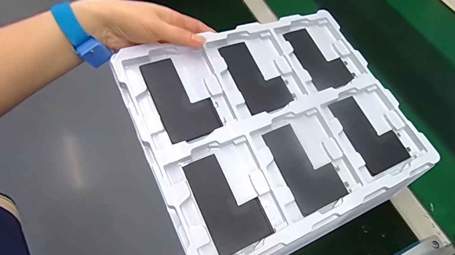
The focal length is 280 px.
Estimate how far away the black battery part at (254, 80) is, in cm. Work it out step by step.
Endpoints: (239, 42), (274, 110)
Physical span ≈ 9.9 cm
Span in the image = √((274 − 239)² + (110 − 42)²) = 76 px
Distance = focal length × physical span / span in the image = 280 × 9.9 / 76 = 36.5 cm
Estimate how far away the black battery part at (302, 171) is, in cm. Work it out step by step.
Endpoints: (285, 125), (326, 205)
Physical span ≈ 10.7 cm
Span in the image = √((326 − 285)² + (205 − 125)²) = 90 px
Distance = focal length × physical span / span in the image = 280 × 10.7 / 90 = 33.3 cm
